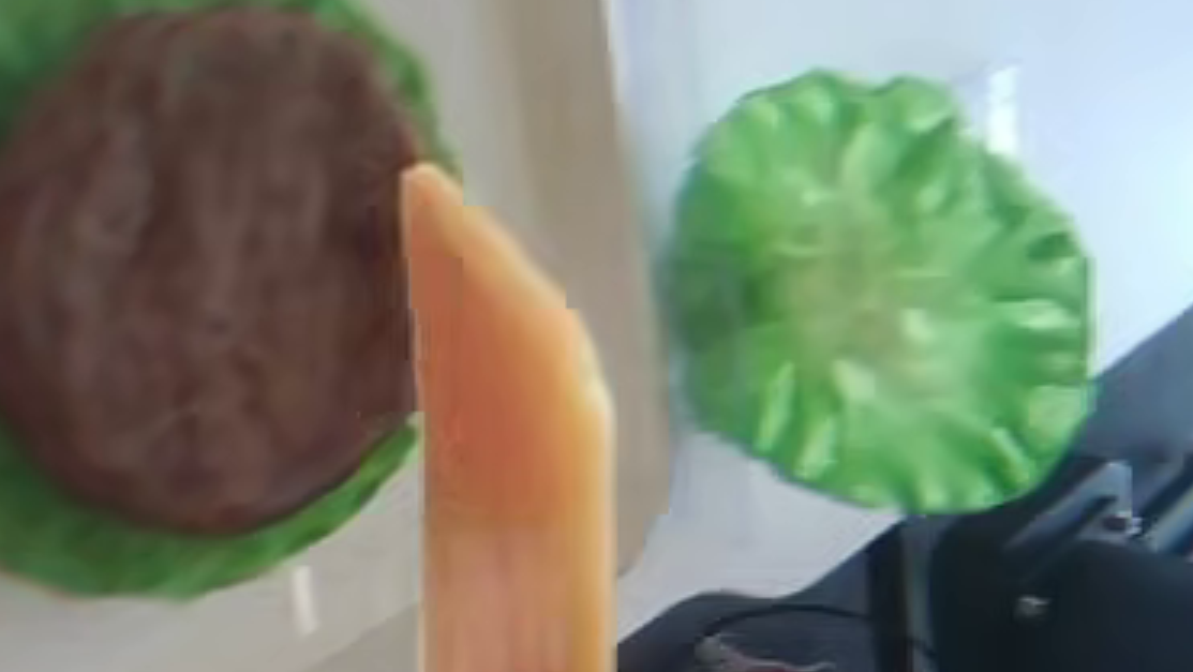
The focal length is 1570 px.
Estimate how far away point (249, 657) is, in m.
0.34
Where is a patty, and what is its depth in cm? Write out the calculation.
Location: (184, 252)
Edge pixels: (187, 532), (193, 14)
Span in pixels = sqrt((193 - 187)**2 + (532 - 14)**2) = 518 px
True span ~ 8.7 cm
Distance = focal length * true span / span in pixels = 1570 * 8.7 / 518 = 26.4 cm
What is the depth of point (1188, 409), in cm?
212.4
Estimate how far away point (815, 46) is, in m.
0.44
